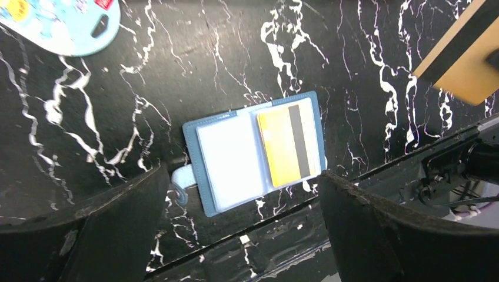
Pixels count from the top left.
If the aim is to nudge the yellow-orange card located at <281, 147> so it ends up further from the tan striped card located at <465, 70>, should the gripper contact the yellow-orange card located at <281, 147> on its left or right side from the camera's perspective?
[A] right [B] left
[A] right
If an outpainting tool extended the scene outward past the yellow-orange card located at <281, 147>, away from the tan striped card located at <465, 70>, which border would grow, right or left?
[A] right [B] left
[B] left
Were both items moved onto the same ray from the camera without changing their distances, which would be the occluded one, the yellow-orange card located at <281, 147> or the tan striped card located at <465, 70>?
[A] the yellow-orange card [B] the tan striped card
[A] the yellow-orange card
